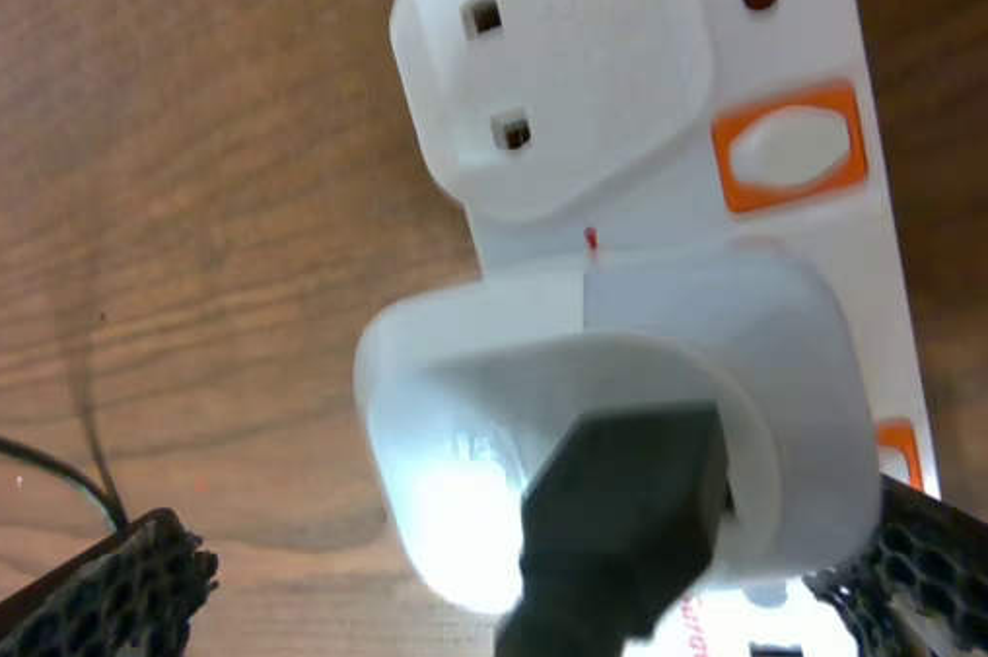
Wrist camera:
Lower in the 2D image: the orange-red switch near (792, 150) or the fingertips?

the fingertips

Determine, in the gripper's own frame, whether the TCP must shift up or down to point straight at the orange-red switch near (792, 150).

up

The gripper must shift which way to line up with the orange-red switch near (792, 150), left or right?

right

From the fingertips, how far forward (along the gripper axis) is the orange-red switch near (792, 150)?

2.2 cm

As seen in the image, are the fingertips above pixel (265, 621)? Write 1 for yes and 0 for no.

1

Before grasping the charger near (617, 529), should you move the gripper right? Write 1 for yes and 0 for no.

1

